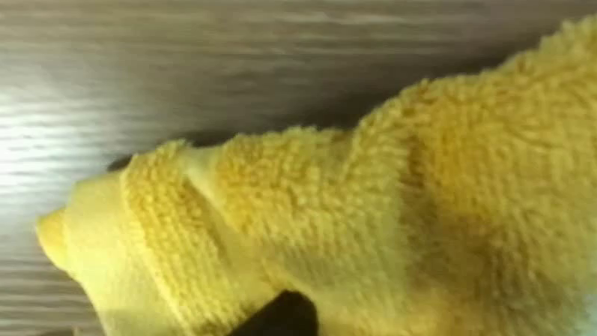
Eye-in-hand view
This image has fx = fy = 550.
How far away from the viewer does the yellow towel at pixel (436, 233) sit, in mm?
115 mm
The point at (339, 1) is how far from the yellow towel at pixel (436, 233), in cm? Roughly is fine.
5 cm
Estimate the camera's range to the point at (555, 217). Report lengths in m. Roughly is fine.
0.10 m
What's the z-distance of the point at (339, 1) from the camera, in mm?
120 mm
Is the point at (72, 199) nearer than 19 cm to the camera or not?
Yes
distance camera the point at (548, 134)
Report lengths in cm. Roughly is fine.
10 cm
